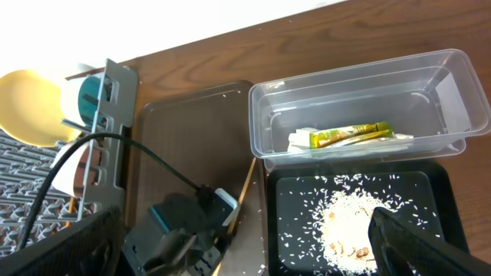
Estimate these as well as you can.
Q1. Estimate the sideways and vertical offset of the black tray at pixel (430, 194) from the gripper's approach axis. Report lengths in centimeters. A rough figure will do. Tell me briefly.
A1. Move 29 cm to the right and 17 cm down.

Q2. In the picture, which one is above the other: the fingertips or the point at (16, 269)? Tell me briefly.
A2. In the picture, the fingertips are above the point at (16, 269).

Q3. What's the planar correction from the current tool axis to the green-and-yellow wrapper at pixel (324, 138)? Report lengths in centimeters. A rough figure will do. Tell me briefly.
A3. You'd move 14 cm to the right and 11 cm down.

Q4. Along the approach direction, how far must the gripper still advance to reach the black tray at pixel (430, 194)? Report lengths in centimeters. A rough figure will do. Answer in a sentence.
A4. Measured along the approach axis, the fingertips are short of the black tray at pixel (430, 194) by 24 cm.

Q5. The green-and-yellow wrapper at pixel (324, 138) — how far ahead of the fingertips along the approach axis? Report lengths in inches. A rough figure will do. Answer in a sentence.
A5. Ignoring sideways offset, the green-and-yellow wrapper at pixel (324, 138) is ahead of the fingertips along the gripper's axis by 12 in.

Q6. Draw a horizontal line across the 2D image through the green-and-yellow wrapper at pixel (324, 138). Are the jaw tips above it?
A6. No.

